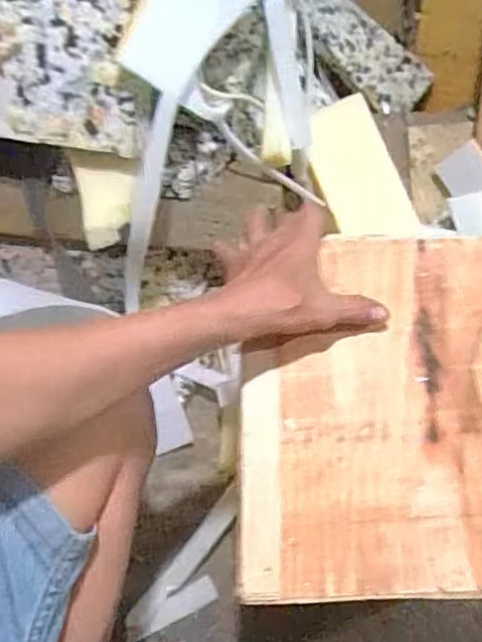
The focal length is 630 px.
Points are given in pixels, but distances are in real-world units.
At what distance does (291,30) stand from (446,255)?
515 mm

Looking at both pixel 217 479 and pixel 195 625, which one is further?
pixel 217 479

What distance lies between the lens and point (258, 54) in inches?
35.40

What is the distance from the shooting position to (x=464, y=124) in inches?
41.77

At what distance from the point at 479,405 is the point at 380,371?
0.285 ft

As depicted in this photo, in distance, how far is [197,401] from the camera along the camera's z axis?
927 mm

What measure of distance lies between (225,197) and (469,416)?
51.6 cm

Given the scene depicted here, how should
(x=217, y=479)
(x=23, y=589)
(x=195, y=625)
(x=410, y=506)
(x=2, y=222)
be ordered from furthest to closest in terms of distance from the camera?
(x=2, y=222)
(x=217, y=479)
(x=195, y=625)
(x=410, y=506)
(x=23, y=589)

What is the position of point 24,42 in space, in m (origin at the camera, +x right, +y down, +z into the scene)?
(-0.255, -0.333, 0.794)

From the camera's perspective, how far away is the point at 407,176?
3.572 ft

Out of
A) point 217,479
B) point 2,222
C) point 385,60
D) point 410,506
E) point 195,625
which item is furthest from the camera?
point 385,60

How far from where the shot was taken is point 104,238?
816 mm

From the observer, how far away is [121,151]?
801 millimetres

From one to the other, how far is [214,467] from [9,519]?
43.4cm

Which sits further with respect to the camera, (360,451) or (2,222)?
(2,222)

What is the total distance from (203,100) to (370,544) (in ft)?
1.94

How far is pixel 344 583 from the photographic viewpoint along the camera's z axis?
0.46 meters

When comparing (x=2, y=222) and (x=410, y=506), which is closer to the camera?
(x=410, y=506)

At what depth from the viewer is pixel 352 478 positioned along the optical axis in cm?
48.9

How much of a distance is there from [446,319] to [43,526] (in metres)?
0.35

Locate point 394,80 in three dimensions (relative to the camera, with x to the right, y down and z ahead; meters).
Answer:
(0.273, -0.421, 1.096)

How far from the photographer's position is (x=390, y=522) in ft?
1.57

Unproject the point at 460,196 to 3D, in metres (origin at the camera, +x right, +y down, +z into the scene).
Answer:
(0.375, -0.210, 1.039)
